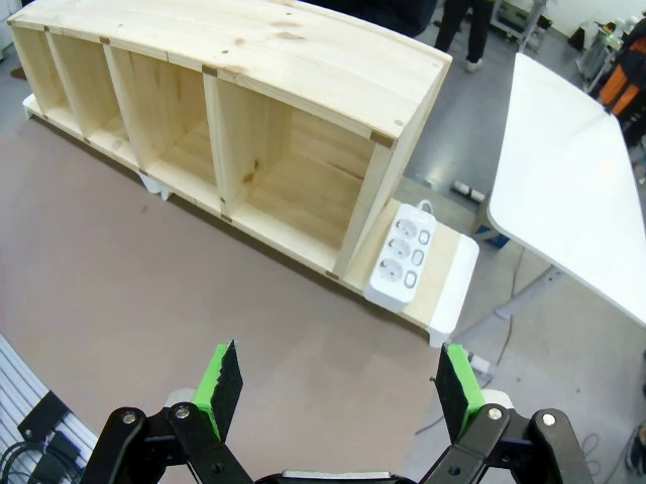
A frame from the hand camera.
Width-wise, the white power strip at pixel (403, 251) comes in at 6.8cm.
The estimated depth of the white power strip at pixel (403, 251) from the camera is 54.8cm.
